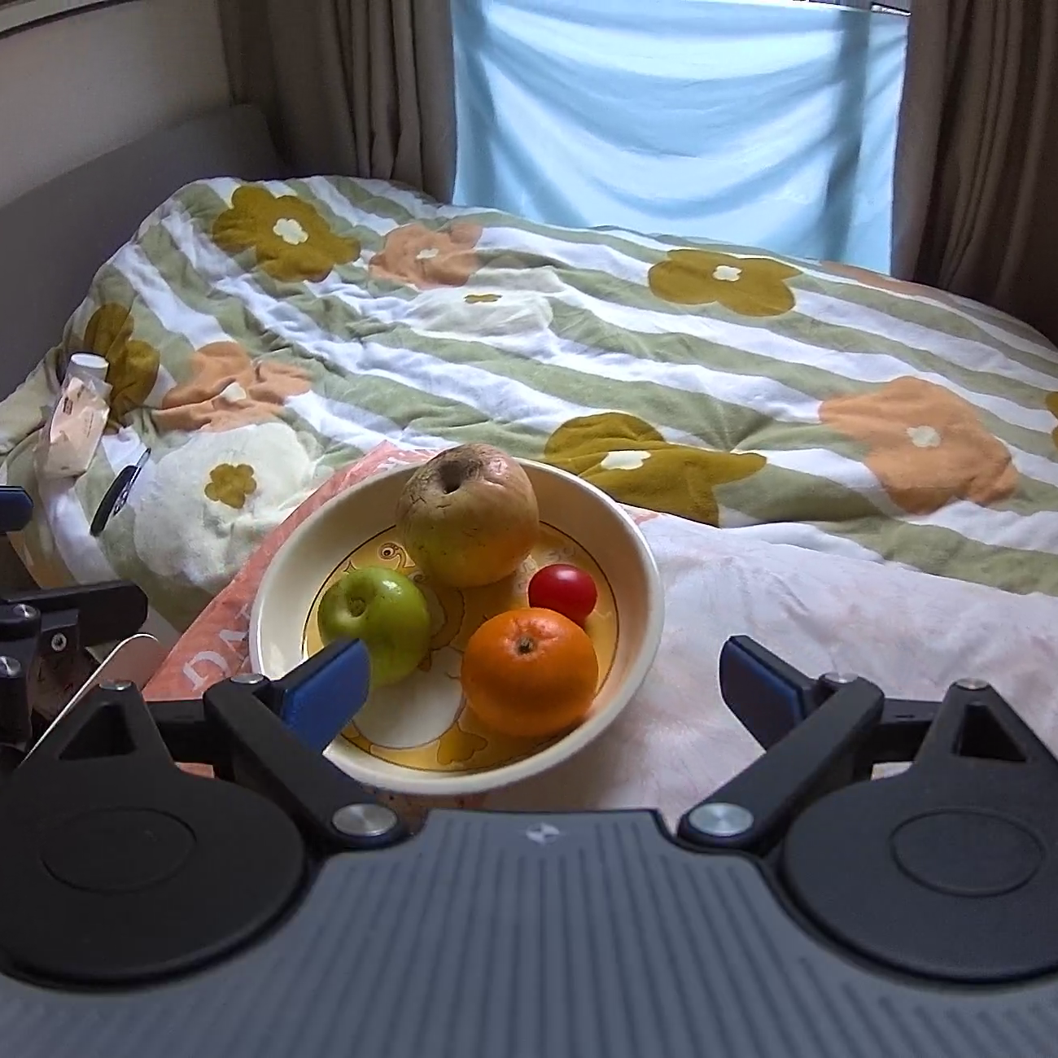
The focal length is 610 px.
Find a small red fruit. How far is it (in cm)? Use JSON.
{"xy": [566, 589], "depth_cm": 28.8}
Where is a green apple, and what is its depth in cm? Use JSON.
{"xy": [380, 608], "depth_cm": 25.4}
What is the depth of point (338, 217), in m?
1.21
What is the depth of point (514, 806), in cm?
23.7
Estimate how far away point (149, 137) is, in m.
0.97
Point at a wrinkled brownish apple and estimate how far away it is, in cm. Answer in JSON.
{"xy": [466, 512], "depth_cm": 27.9}
